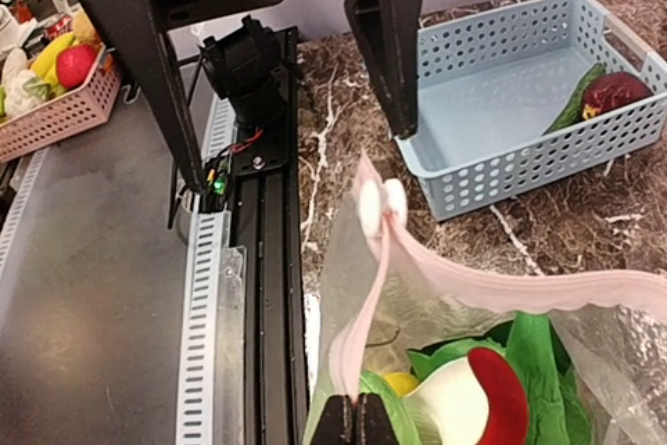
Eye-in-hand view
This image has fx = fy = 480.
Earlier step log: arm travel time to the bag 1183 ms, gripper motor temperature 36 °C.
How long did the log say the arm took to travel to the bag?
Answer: The log said the arm took 1183 ms to travel to the bag.
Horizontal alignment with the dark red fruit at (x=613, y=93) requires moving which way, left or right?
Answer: right
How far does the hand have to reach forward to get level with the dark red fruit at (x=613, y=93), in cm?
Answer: 34.8 centimetres
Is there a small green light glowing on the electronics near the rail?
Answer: Yes, it's glowing green.
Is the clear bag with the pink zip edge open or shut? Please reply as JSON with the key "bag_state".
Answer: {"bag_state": "open"}
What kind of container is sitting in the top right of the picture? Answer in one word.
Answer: Basket
